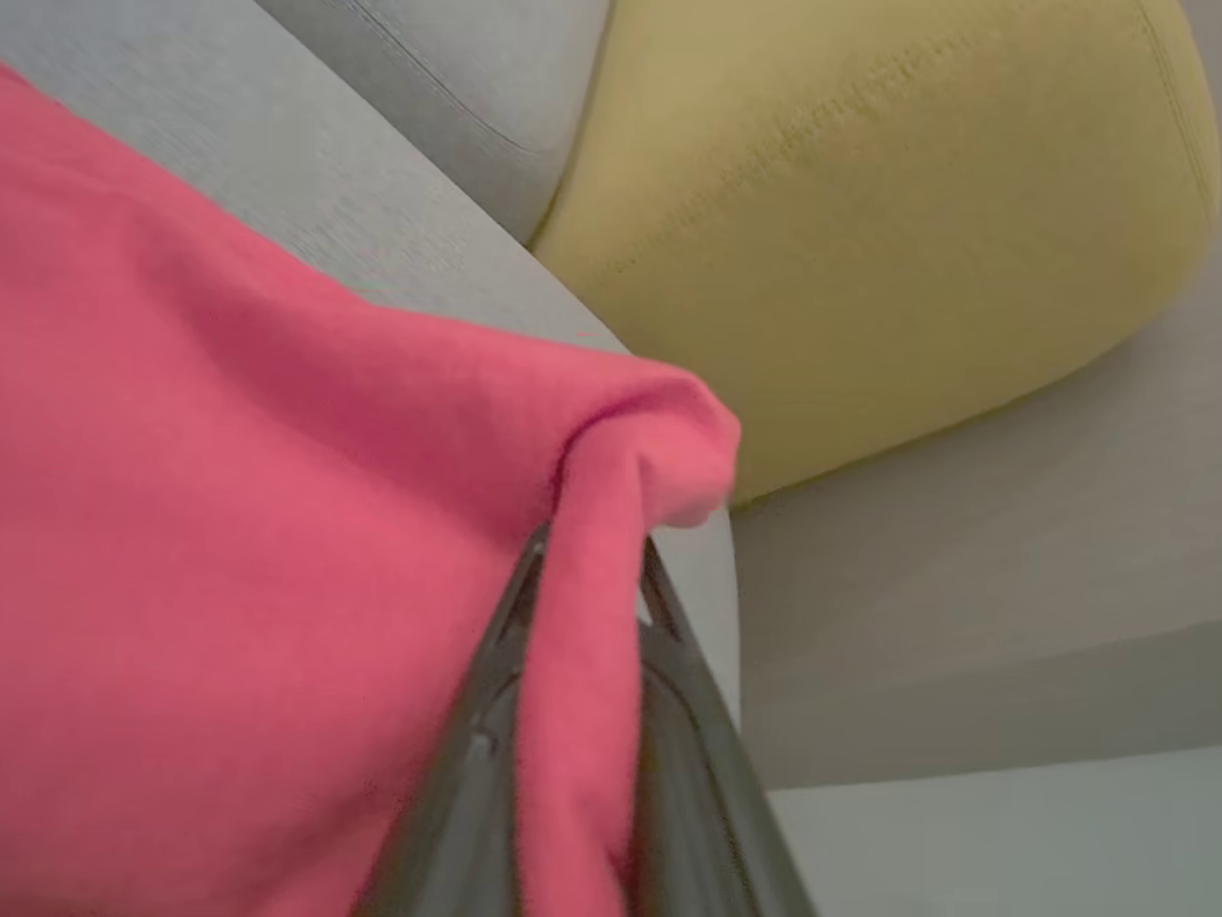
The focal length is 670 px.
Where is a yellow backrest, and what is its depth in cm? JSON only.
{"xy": [875, 174], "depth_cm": 37.6}
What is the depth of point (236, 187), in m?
0.24
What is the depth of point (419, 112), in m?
0.43
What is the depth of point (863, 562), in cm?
53.4
